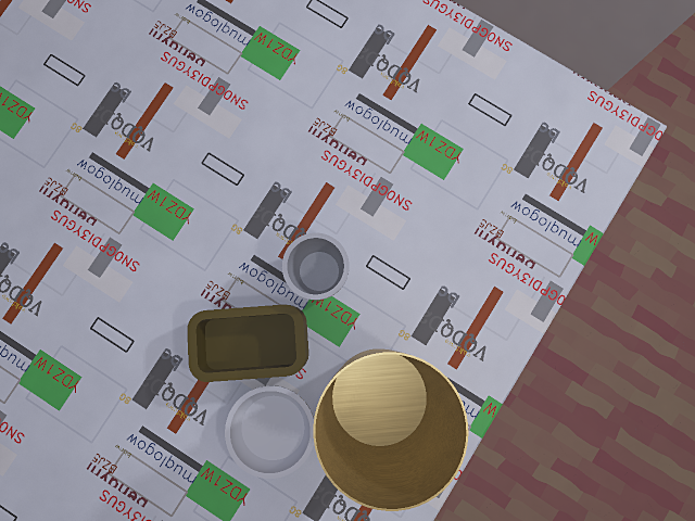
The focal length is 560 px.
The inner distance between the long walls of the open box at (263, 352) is 4.1 centimetres.
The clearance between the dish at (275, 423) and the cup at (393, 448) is 1.5 centimetres.
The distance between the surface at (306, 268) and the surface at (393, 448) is 16.1 centimetres.
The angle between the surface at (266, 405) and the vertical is 90°.
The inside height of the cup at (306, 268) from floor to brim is 4.8 centimetres.
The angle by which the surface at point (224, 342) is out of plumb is 90°.
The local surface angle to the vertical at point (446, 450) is 2°.
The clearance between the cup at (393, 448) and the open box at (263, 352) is 2.5 centimetres.
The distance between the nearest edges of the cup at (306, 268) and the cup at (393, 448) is 4.8 centimetres.
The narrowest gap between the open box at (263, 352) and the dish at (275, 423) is 0.8 centimetres.
